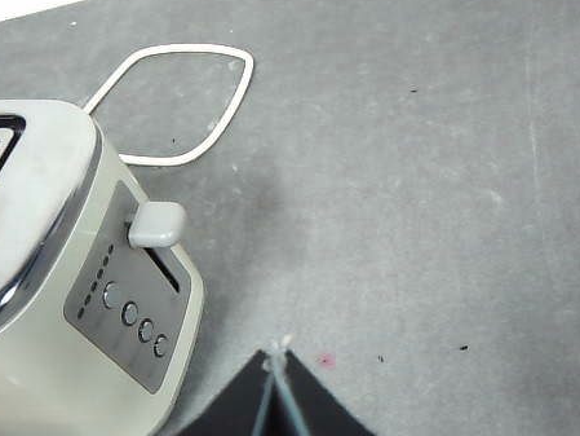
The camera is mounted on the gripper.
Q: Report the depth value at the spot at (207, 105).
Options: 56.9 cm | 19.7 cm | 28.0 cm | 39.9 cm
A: 56.9 cm
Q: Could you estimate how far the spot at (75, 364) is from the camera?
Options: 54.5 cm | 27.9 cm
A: 27.9 cm
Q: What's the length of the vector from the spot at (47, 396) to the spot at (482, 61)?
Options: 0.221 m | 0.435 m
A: 0.435 m
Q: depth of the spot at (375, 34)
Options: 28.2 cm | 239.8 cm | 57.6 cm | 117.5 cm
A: 57.6 cm
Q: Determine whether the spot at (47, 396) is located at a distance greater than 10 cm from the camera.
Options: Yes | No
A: Yes
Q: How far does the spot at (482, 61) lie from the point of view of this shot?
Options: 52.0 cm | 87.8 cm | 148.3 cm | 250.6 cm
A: 52.0 cm
